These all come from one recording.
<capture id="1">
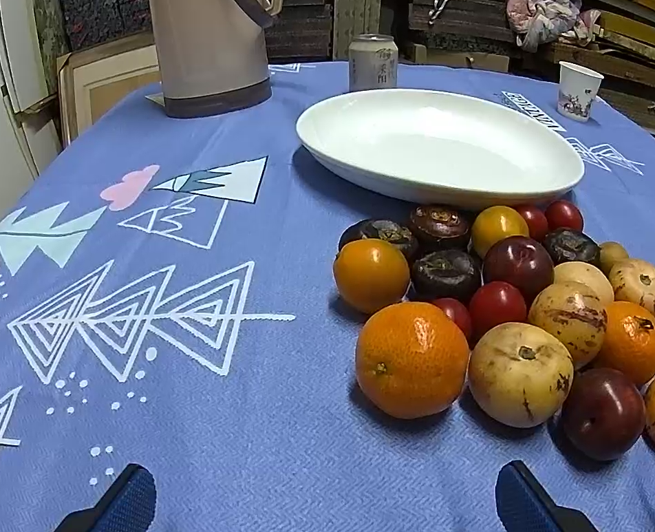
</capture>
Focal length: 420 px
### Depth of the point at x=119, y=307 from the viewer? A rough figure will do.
24 cm

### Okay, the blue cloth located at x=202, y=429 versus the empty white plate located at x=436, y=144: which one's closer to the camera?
the blue cloth

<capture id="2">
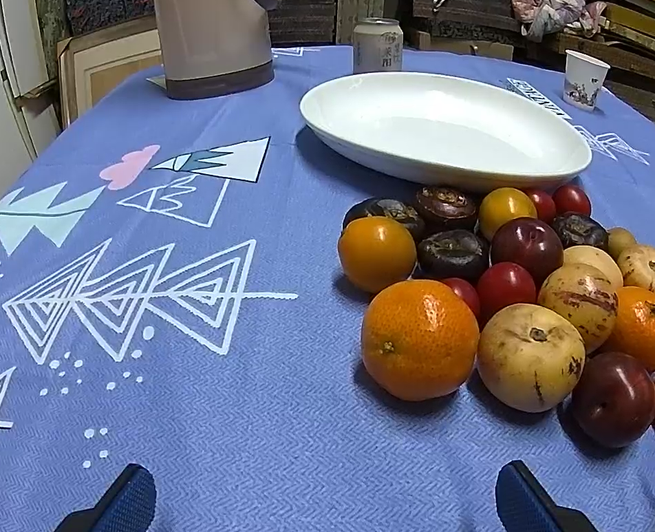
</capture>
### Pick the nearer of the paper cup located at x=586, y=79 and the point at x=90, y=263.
the point at x=90, y=263

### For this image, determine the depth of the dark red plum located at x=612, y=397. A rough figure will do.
13 cm

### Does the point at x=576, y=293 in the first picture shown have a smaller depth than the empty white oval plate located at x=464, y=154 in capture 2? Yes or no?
yes

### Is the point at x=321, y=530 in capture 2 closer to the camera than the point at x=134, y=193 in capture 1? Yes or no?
yes

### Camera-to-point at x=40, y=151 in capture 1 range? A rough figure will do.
132 cm

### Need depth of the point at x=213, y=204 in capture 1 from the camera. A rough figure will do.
33 cm

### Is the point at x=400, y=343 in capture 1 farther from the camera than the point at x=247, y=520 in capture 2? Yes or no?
yes

